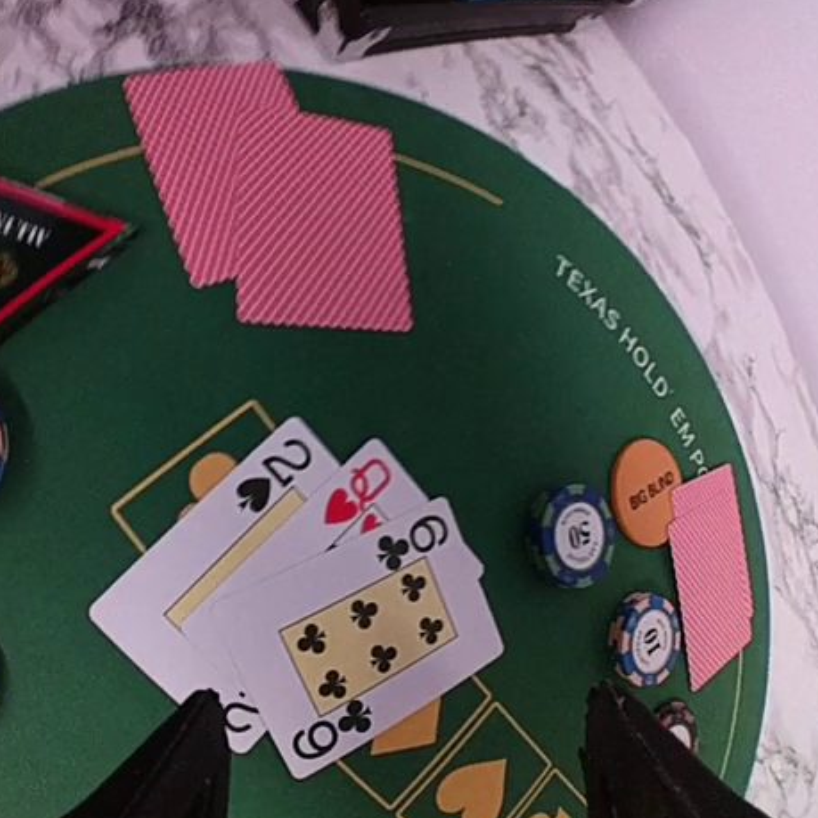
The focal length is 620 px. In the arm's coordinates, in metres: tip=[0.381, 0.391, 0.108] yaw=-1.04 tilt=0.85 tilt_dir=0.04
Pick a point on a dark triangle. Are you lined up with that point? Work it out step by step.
Dark triangle: pixel (22, 246)
Going straight down, the gripper lands at: (265, 659)
Gap right in the picture ≈ -0.084 m
Gap up in the picture ≈ 0.112 m
Picture right, in the arm's axes = (cos(yaw), sin(yaw)) = (cos(-1.04), sin(-1.04)) = (0.506, -0.862)
Picture up, in the arm's axes = (-sin(yaw), cos(yaw)) = (0.862, 0.506)
Move = gap right × picture right + gap up × picture up = -0.084 × (0.506, -0.862) + 0.112 × (0.862, 0.506) = (0.054, 0.129) m
Target = tip + move = (0.381, 0.391) + (0.054, 0.129) = (0.435, 0.520) m
Length of the move = √(0.054² + 0.129²) = 0.140 m
Lined up (within 0.02 m)? 0.140 ≥ 0.02, so no
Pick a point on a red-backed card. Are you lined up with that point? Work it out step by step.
Red-backed card: pixel (319, 239)
Going straight down, the gripper lands at: (265, 659)
Gap right in the picture ≈ 0.013 m
Gap up in the picture ≈ 0.139 m
Picture right, in the arm's axes = (cos(yaw), sin(yaw)) = (cos(-1.04), sin(-1.04)) = (0.506, -0.862)
Picture up, in the arm's axes = (-sin(yaw), cos(yaw)) = (0.862, 0.506)
Move = gap right × picture right + gap up × picture up = 0.013 × (0.506, -0.862) + 0.139 × (0.862, 0.506) = (0.126, 0.059) m
Target = tip + move = (0.381, 0.391) + (0.126, 0.059) = (0.507, 0.450) m
Length of the move = √(0.126² + 0.059²) = 0.139 m
Lined up (within 0.02 m)? 0.139 ≥ 0.02, so no
